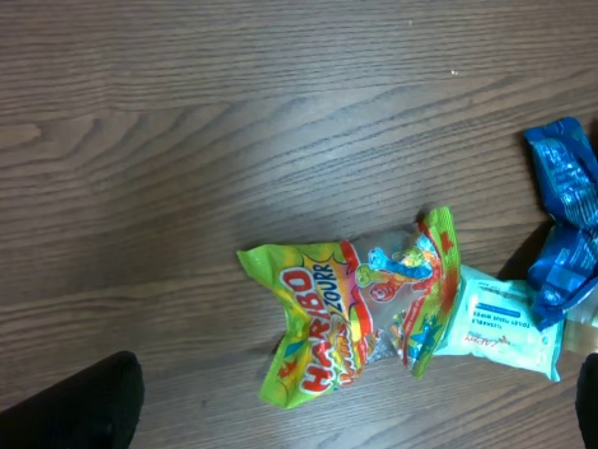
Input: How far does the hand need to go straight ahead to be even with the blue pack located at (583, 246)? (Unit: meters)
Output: 0.223
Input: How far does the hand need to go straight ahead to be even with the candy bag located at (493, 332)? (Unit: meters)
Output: 0.197
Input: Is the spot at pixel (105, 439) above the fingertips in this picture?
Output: no
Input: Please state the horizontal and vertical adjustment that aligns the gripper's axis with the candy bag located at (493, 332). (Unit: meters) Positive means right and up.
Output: (0.115, -0.152)
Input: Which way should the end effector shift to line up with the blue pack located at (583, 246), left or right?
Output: right
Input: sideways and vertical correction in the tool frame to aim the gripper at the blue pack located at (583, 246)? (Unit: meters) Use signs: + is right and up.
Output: (0.186, -0.086)
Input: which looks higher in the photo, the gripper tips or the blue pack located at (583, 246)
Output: the blue pack located at (583, 246)
